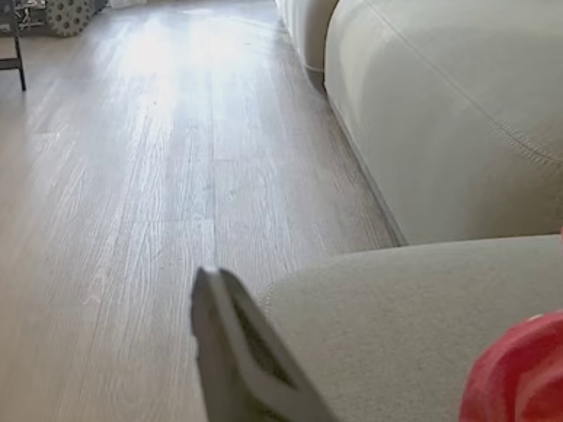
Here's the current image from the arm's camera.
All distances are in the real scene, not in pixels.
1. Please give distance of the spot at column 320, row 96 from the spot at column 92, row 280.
1.03 m
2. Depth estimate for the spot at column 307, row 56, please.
1.91 m
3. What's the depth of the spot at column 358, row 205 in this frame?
1.44 m
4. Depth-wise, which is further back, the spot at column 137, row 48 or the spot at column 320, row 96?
the spot at column 137, row 48
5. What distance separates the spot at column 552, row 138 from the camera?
0.78 m
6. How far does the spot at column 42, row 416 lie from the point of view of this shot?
0.90 m
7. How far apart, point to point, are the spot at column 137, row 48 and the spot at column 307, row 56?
1.07 m
